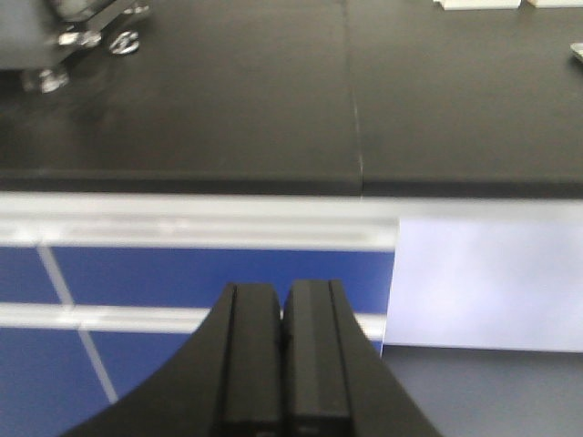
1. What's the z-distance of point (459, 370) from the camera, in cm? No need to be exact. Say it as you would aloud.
one hundred nine centimetres
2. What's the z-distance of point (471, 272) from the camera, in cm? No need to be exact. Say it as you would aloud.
ninety-five centimetres
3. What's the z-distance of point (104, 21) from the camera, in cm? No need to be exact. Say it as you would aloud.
sixty-eight centimetres
